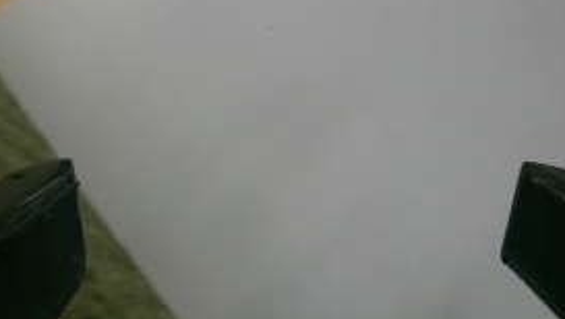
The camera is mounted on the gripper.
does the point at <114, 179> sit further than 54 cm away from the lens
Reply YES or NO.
NO
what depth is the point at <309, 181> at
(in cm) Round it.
Approximately 24 cm.
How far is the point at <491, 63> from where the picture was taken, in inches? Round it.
About 10 in from the camera.
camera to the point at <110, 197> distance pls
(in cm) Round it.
It's roughly 24 cm from the lens.
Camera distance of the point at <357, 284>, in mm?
Looks like 223 mm.
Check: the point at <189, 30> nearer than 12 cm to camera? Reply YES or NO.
NO
